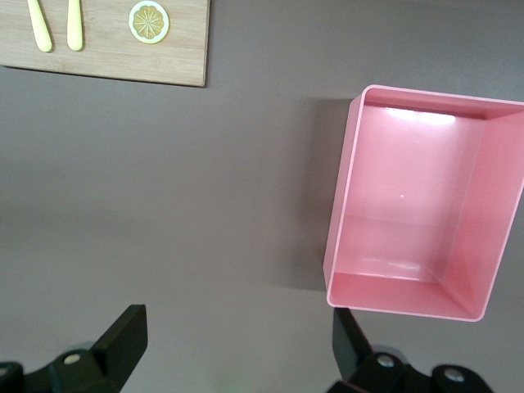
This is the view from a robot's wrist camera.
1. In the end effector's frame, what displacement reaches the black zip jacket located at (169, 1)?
black zip jacket not found
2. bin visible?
yes
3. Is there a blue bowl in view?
no
